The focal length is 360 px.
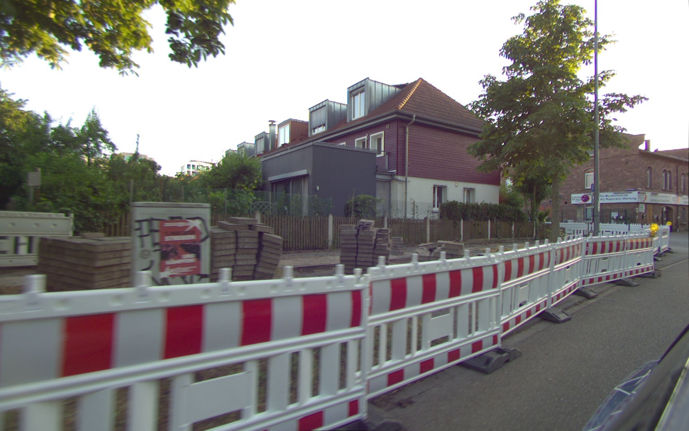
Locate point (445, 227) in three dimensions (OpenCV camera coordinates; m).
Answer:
(4.73, 0.71, 15.94)

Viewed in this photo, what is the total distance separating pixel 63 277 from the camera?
4.27 m

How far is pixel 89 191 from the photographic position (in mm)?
8449

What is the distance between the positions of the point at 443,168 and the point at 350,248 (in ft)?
44.2

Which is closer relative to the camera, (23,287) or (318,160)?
(23,287)

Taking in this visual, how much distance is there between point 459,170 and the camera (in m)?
19.6

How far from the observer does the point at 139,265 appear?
3.65 m

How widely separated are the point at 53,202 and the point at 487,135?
12.7m

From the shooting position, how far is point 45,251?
447cm

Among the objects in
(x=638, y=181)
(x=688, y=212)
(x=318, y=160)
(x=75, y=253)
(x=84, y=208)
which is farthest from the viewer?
(x=688, y=212)

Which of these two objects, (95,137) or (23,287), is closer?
(23,287)

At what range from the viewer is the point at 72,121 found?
53.9 ft

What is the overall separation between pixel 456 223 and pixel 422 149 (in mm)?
4046

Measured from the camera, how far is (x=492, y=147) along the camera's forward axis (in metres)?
11.9

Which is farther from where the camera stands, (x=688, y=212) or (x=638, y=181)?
(x=688, y=212)

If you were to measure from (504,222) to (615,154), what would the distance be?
84.4ft

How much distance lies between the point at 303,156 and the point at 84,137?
1044cm

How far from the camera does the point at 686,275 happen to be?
905 centimetres

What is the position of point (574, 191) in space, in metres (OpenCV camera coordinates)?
(25.76, -2.06, 39.10)

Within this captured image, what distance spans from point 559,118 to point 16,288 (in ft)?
39.4

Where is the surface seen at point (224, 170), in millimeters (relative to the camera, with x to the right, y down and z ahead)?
(-4980, -1703, 15317)

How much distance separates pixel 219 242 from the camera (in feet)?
16.8

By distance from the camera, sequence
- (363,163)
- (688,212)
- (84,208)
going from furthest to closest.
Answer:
(688,212) → (363,163) → (84,208)
